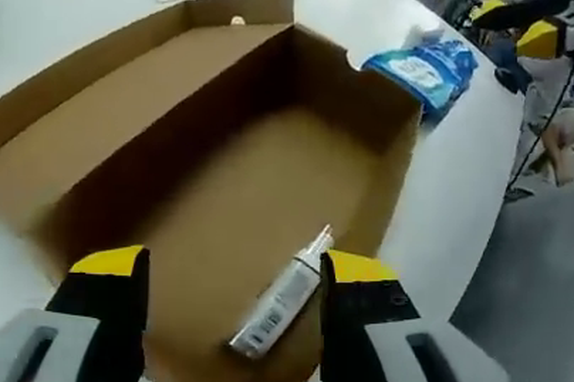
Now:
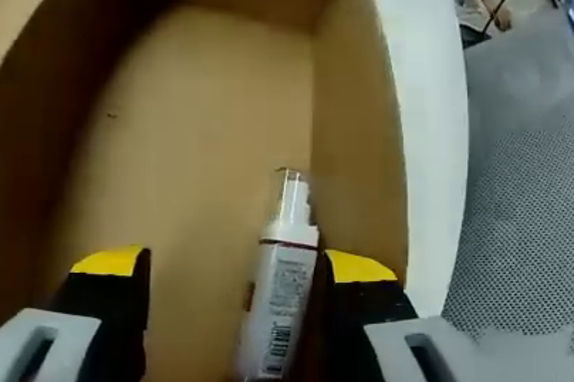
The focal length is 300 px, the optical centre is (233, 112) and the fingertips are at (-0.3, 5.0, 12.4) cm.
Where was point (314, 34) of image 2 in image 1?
[381, 154]
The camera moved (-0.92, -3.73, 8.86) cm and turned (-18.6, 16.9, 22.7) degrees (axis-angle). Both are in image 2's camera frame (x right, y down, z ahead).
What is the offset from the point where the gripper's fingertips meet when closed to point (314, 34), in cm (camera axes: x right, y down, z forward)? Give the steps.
In image 1: (381, 154)
Lens distortion: too large to triangulate
Depth by eye: about 22.4 cm
Right of the camera: about 6.3 cm
Down from the camera: about -6.1 cm
Offset = (right, down, depth) - fingertips = (6.3, -6.1, 22.4) - (-0.3, 5.0, 12.4) = (6.6, -11.1, 10.0) cm
Between the fingers? no
